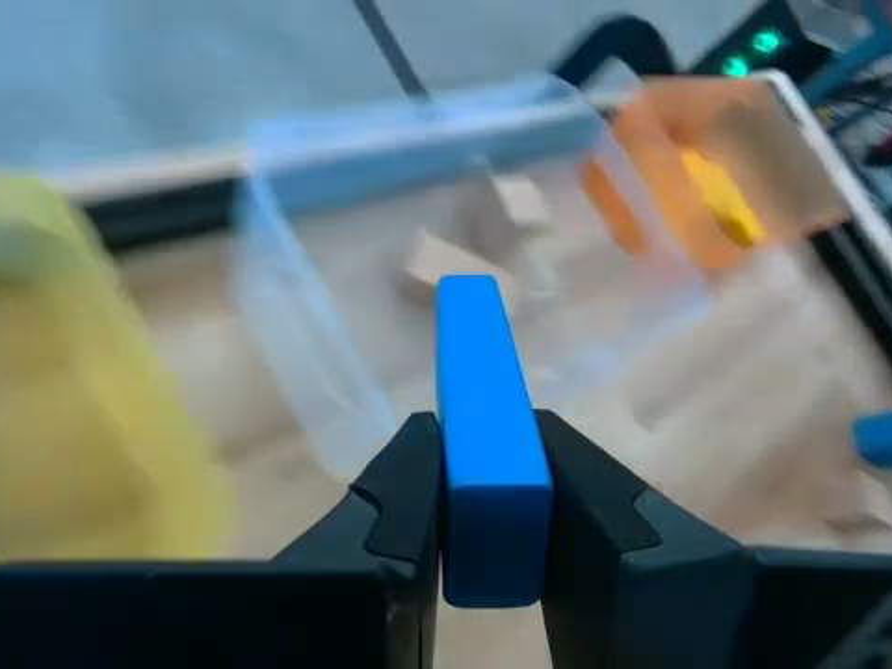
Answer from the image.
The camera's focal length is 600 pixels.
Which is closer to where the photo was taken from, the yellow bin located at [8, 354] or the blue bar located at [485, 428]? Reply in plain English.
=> It looks like the blue bar is nearer.
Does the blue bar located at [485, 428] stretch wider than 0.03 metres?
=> No.
